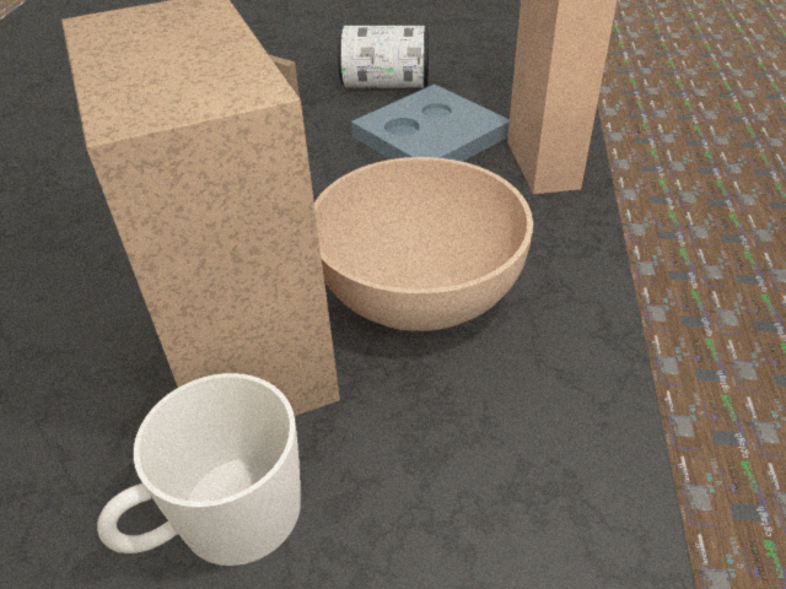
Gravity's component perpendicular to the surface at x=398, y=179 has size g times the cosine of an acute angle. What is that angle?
83°
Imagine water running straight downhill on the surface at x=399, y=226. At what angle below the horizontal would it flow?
49°
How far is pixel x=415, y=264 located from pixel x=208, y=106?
30.7 cm
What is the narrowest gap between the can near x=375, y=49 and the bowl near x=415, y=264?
27.6 cm
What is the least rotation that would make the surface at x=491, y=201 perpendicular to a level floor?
11°
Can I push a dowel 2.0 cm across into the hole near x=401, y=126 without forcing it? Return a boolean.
True
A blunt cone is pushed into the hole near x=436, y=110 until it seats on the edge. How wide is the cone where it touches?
3.5 cm
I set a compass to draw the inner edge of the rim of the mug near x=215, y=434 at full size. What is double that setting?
8.6 cm
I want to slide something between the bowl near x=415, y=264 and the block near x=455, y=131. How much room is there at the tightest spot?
9.9 cm
